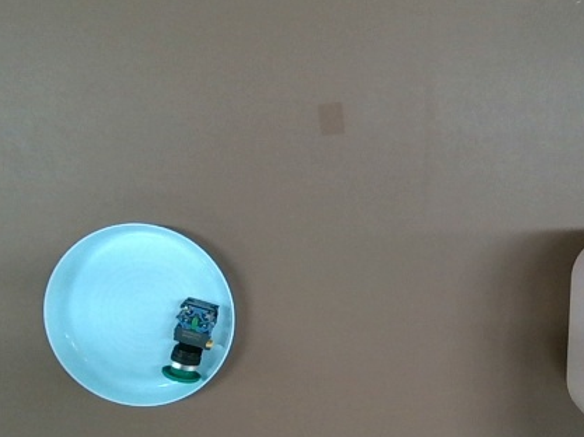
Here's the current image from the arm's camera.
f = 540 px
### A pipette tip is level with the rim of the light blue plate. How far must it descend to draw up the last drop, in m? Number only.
0.014

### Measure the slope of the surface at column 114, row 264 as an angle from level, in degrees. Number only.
1

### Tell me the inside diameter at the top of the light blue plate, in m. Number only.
0.174

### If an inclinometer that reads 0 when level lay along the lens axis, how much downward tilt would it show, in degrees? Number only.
85

